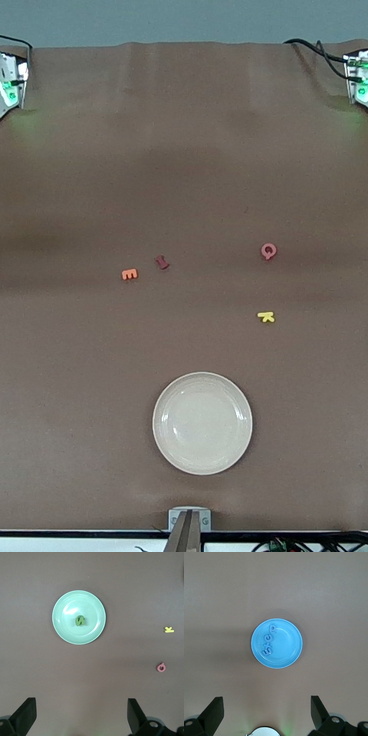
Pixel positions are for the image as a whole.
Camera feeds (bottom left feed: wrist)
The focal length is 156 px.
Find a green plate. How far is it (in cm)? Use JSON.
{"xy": [66, 628], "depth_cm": 60.9}
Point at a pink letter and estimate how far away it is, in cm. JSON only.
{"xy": [161, 667], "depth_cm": 63.7}
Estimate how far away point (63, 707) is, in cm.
67.7
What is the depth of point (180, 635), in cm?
61.6
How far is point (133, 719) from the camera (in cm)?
12.6
